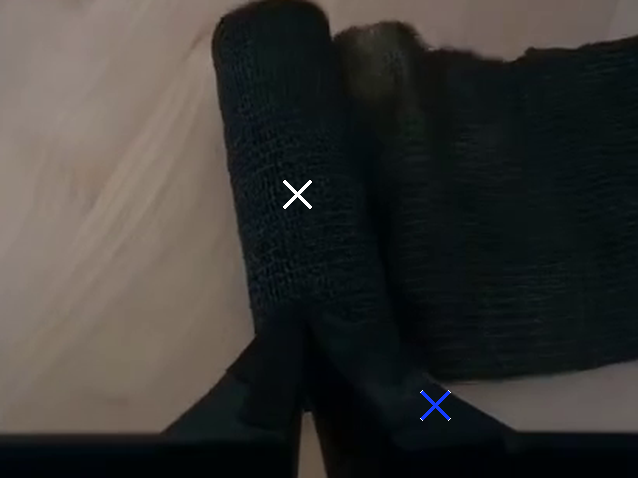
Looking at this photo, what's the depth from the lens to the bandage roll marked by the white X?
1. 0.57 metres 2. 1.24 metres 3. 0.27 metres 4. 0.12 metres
4.
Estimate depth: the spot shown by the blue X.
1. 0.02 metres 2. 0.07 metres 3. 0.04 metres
2.
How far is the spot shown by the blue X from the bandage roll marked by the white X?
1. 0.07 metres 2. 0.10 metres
1.
